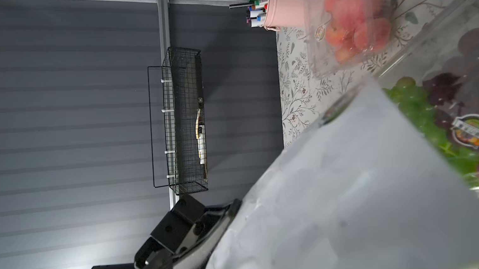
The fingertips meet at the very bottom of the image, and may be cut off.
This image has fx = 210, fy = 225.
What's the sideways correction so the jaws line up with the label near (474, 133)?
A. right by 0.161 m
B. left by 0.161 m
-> A. right by 0.161 m
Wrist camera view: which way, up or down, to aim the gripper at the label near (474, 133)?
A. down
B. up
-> B. up
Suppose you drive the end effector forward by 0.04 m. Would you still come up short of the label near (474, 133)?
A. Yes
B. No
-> A. Yes
